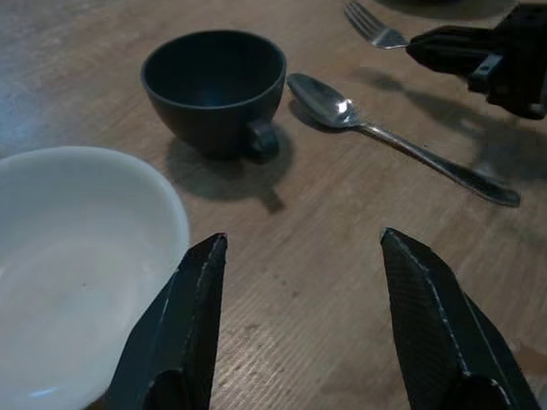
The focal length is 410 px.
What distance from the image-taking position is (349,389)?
213 millimetres

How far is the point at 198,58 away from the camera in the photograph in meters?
0.29

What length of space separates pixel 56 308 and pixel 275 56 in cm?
21.0

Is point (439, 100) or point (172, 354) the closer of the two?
point (172, 354)

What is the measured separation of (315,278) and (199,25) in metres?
0.33

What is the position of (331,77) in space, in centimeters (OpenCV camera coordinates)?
(5.4, -11.7, 36.9)

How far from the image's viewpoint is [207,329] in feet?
0.27

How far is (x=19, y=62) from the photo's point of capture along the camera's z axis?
1.277 feet

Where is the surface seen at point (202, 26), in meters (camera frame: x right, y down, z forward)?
(-0.078, -0.196, 0.436)

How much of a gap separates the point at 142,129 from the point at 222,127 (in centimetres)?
11.3

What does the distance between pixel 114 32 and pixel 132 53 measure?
0.05m

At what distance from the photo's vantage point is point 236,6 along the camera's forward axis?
1.499 ft

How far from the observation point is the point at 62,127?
33.4cm

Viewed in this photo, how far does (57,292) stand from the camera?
0.750 ft

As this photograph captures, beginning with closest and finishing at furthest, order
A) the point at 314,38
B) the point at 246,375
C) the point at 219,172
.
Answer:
1. the point at 246,375
2. the point at 219,172
3. the point at 314,38

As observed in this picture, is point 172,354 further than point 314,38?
No

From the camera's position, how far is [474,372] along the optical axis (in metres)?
0.07

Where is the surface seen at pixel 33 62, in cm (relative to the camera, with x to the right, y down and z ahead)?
(-23.7, -14.1, 39.0)

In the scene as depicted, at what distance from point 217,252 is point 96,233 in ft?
0.56

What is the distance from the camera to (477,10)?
453mm

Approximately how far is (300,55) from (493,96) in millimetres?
178

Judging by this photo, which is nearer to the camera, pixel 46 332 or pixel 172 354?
pixel 172 354

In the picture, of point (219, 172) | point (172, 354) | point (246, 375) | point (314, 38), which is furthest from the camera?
point (314, 38)
